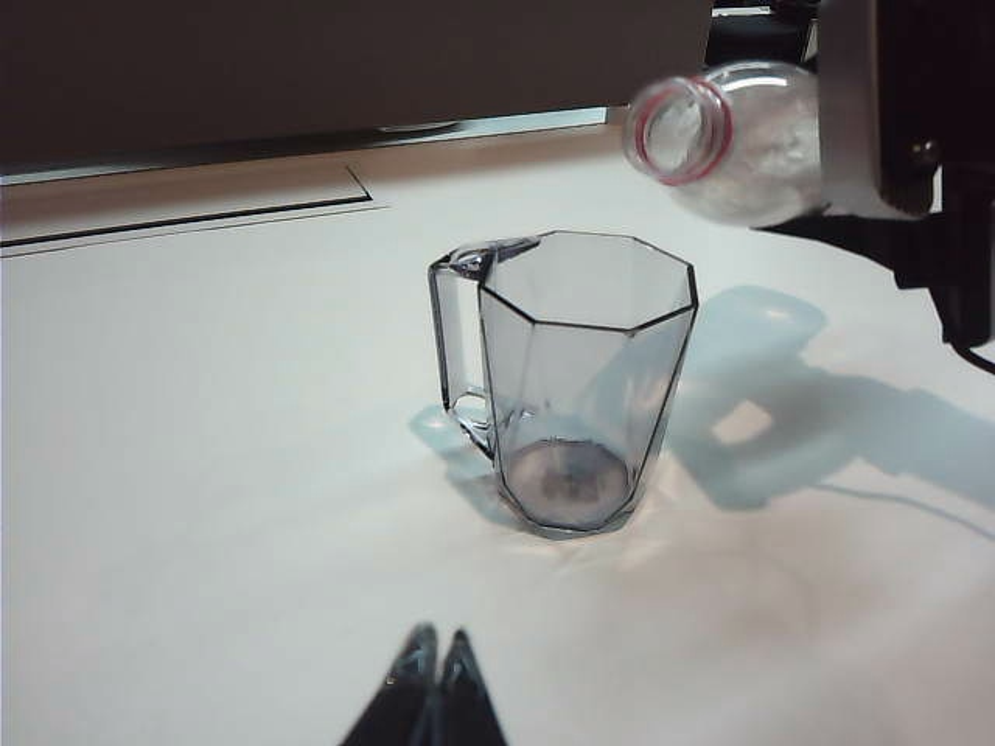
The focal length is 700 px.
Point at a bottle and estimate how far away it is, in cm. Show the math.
Pixel: (726, 135)
Opposite edges: (717, 67), (726, 222)
Apparent size = √((726 − 717)² + (222 − 67)²) = 155 px
Physical size ≈ 5.4 cm
Depth = focal length × physical size ÷ apparent size = 700 × 5.4 ÷ 155 = 24.4 cm
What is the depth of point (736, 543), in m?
0.29
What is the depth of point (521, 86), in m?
0.70
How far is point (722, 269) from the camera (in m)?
0.49
